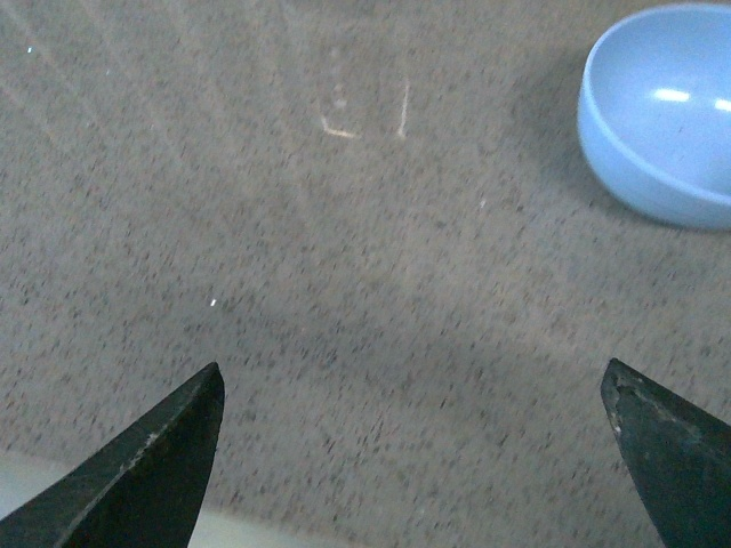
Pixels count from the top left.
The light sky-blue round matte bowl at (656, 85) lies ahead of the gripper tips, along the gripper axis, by 0.219 metres.
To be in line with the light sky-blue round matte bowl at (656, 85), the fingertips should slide 0.168 metres right.
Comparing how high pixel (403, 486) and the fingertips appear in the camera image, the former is lower.
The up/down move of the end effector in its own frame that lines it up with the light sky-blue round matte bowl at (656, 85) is 0.035 metres up.
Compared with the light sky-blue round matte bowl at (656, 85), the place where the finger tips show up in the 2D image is lower.
